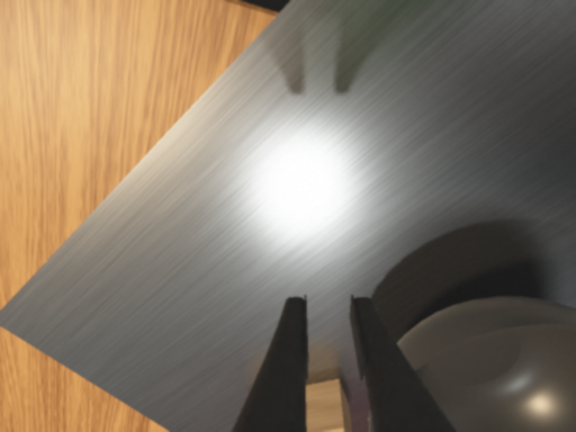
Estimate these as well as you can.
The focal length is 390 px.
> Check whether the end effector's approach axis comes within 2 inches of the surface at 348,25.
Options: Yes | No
No
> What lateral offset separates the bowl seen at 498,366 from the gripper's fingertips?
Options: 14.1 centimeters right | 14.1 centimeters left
14.1 centimeters right
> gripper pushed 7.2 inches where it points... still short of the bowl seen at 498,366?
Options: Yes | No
No
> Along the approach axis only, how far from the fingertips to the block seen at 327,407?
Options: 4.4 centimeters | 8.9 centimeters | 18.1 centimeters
8.9 centimeters
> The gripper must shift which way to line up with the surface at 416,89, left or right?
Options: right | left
right
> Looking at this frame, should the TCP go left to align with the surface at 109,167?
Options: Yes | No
Yes
